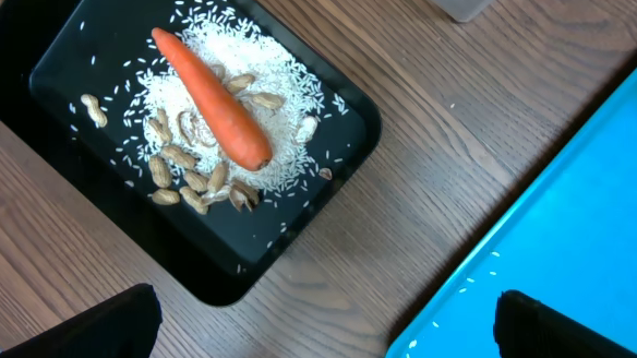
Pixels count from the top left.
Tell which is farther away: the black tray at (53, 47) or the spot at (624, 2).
The black tray at (53, 47) is deeper.
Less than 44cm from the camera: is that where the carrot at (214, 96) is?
Yes.
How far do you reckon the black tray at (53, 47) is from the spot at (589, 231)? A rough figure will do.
It comes to 44cm.
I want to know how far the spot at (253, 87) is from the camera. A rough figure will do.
26cm or so.
